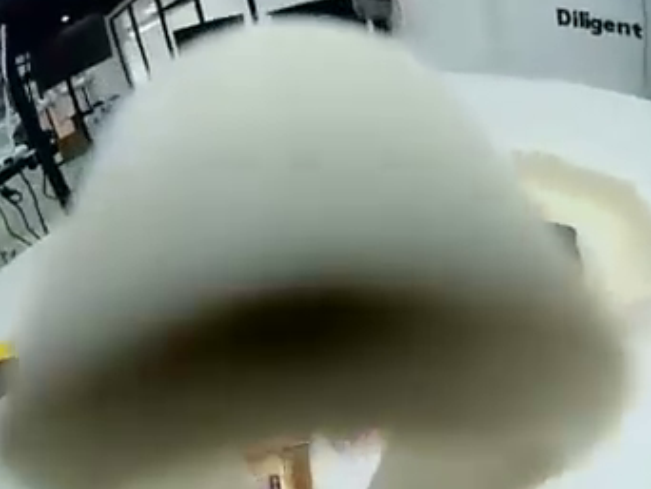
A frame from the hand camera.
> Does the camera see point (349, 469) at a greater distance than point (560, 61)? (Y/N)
N
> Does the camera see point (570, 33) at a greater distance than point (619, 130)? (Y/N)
Y
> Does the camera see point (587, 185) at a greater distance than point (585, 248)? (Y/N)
Y
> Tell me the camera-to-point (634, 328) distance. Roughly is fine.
Approx. 7 inches
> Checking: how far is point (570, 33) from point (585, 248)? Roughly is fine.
Approx. 94 inches
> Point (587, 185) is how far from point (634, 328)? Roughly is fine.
Approx. 6 inches
